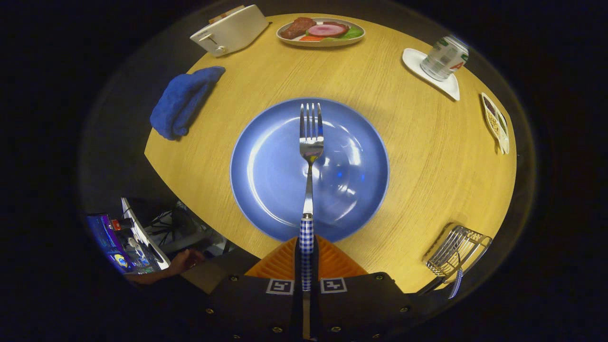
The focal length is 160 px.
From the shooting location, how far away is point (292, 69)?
21.3 centimetres

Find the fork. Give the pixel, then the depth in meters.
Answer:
[309, 156], 0.157 meters

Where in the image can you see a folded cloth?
(183,102)

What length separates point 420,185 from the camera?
0.18 meters

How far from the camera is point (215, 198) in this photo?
23.8 centimetres

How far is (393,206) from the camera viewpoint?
19.2 centimetres

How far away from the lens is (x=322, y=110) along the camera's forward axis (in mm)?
184

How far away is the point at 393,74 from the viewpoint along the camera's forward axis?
0.18 metres

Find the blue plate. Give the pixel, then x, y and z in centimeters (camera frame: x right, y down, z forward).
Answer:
[266,175], at (-5.8, -0.2, 21.0)

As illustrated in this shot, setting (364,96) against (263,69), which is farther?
(263,69)

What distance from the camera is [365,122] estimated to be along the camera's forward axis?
6.60 inches

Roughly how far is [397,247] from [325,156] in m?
0.19

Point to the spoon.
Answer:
(457,281)

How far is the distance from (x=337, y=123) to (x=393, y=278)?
305mm

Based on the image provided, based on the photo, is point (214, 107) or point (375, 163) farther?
point (214, 107)

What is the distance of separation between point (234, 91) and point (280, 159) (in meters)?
0.19

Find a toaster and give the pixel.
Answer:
(230,31)

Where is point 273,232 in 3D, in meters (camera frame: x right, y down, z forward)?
(-0.046, 0.085, 0.193)

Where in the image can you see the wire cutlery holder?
(456, 249)

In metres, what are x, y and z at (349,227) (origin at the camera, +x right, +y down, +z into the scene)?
(0.052, 0.073, 0.181)

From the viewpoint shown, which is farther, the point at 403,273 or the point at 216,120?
the point at 216,120

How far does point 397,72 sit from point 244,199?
355 millimetres

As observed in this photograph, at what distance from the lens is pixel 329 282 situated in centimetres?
6.5
